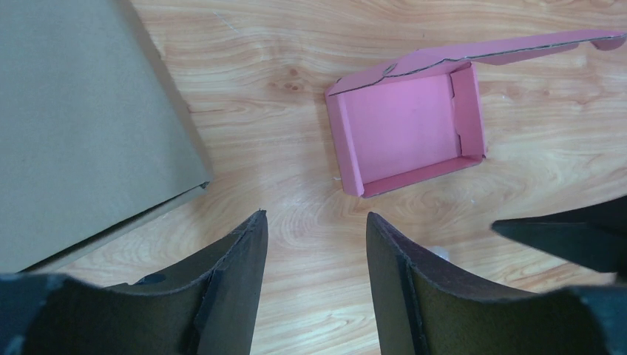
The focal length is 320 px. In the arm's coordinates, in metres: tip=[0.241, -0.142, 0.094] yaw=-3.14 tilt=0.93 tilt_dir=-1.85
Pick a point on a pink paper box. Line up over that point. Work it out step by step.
Pink paper box: at (404, 105)
Spot straight below the gripper: (273, 202)
Error right in the image: about 0.109 m
Error up in the image: about 0.080 m
Image right, in the arm's axes = (cos(yaw), sin(yaw)) = (cos(-3.14), sin(-3.14)) = (-1.000, -0.002)
Image up, in the arm's axes = (-sin(yaw), cos(yaw)) = (0.002, -1.000)
Move = error right * image right + error up * image up = 0.109 * (-1.000, -0.002) + 0.080 * (0.002, -1.000) = (-0.109, -0.080) m
Goal = tip + move = (0.241, -0.142) + (-0.109, -0.080) = (0.132, -0.222) m
Length of the move = sqrt((-0.109)^2 + (-0.080)^2) = 0.135 m
Already lined up (within 0.02 m)? 0.135 >= 0.02, so no
